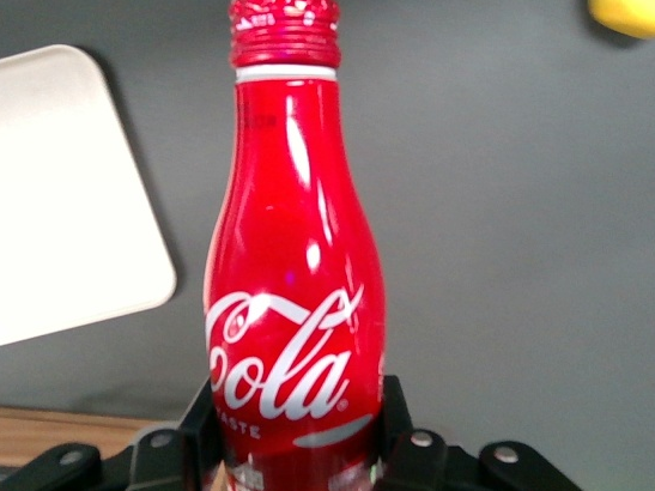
Question: Nearer to camera: the coke bottle located at x=295, y=299, or the spot at pixel x=571, y=416? Answer in a sentence.
Answer: The nearer one is the coke bottle located at x=295, y=299.

Question: I need the actual distance from the spot at pixel x=163, y=440 to the coke bottle located at x=295, y=299, not the on-screen one. A rough figure will do. Tell me briefly.
Answer: 2in

Question: How far is the spot at pixel x=64, y=28 from where the picture was taken? A rough figure will do. Tell me briefly.
Answer: Close to 16in.

Question: Is the spot at pixel x=563, y=299 nearer than 30in to the camera or not?
Answer: yes

Question: Are the camera and the spot at pixel x=474, y=461 separated by more than 2in?
Answer: yes

Question: Roughly how far is the spot at pixel x=563, y=299 from the spot at pixel x=571, y=416 in the actual scene? A rough figure will do. Tell me briefly.
Answer: Just about 6in.

Question: How far from the camera would you say the spot at pixel x=420, y=453 is? A rough figure will do. Answer in a sentence.
Answer: It's roughly 4in from the lens.

